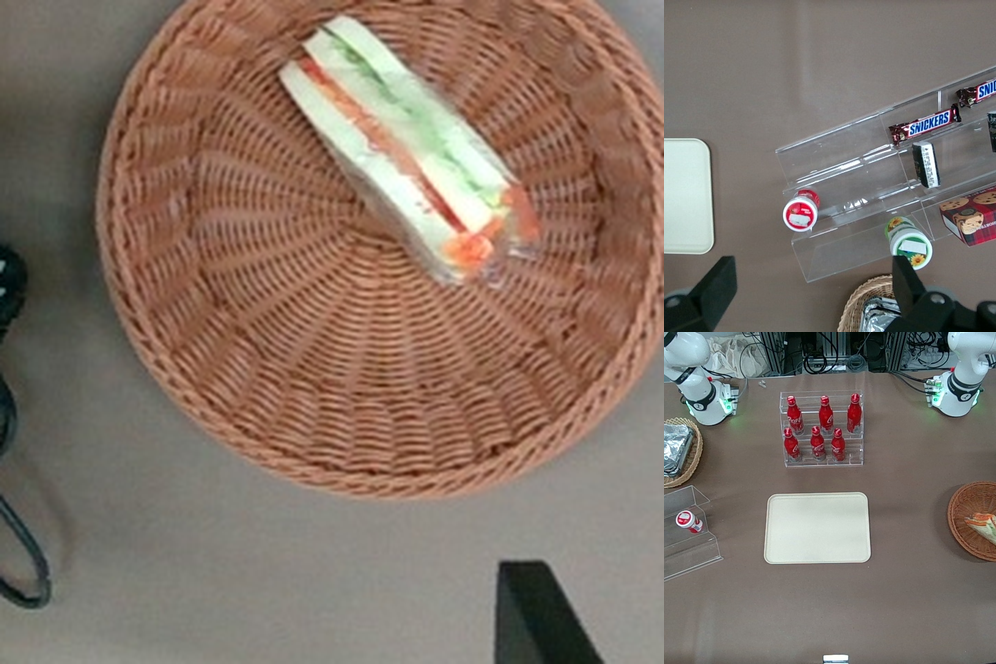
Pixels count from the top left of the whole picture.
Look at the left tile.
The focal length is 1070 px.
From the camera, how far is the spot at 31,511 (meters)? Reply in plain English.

In camera coordinates, the spot at 31,511 has a depth of 0.670 m.

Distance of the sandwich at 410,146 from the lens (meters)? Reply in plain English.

The camera is separated from the sandwich at 410,146 by 0.471 m.

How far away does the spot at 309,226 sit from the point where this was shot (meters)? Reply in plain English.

From where the picture was taken, the spot at 309,226 is about 0.572 m away.

